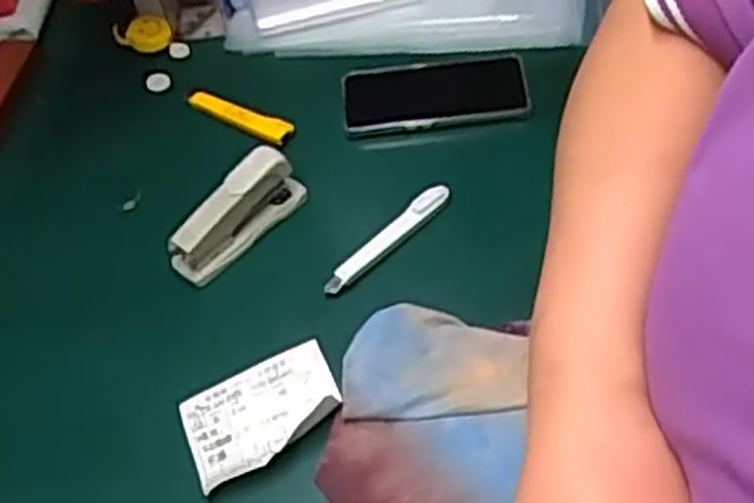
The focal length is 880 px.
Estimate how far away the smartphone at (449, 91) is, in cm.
80.8
